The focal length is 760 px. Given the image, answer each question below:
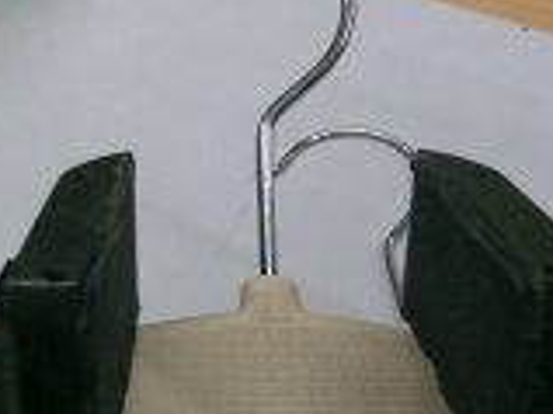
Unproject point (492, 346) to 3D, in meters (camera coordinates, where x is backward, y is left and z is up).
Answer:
(-0.082, -0.022, -0.014)

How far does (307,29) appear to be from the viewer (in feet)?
0.957

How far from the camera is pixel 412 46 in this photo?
0.279 metres

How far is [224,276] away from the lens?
8.82 inches

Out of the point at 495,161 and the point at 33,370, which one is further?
the point at 495,161

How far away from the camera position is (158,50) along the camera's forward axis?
0.965ft

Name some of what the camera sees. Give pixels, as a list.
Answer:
- hanger (283,360)

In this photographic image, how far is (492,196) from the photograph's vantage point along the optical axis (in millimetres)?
92

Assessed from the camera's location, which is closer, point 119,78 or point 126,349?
point 126,349

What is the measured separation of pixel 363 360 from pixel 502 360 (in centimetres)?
2.3

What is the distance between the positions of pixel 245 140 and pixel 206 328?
0.164m

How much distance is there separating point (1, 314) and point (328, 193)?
6.81 inches

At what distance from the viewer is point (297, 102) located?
10.47 inches

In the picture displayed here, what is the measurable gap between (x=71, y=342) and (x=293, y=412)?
0.113ft

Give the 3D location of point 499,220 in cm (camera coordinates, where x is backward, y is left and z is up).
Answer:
(-8.5, -2.4, -0.1)

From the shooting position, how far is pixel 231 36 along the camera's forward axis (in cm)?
29.4

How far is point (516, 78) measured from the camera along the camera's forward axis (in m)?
0.263

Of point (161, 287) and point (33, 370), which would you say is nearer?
point (33, 370)
